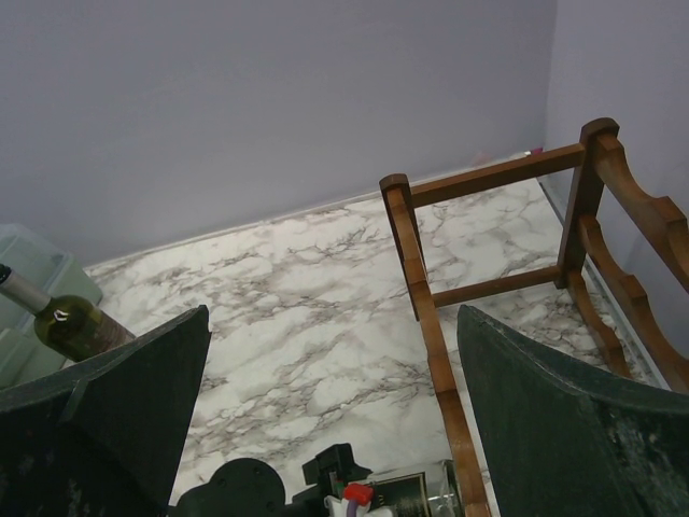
Measure the spot at pixel 136,80 to the spot at pixel 136,307, straight line. (in millimeters)
Roughly 409 millimetres.

Work out whether the spot at pixel 136,307 or the spot at pixel 322,42 is the more distant one.
The spot at pixel 136,307.

Tell me the distance from the camera to the spot at pixel 385,361. (in millimeters)
Roughly 602 millimetres.

What's the depth to the spot at pixel 515,288? (in millimeters)
Roughly 591 millimetres.

Please tell me the depth of the spot at pixel 496,280 as seen from the camera. (in millimeters)
Roughly 590 millimetres.

Measure how far the spot at pixel 296,418 and the spot at pixel 515,288 are from each other. (in millimeters)
Roughly 355 millimetres.

I need the actual distance from the spot at pixel 385,361 to the spot at pixel 496,280, not the on-screen one. (in millimeters)
Roughly 193 millimetres.

depth of the spot at pixel 136,80
(in millimeters)
Roughly 636 millimetres.

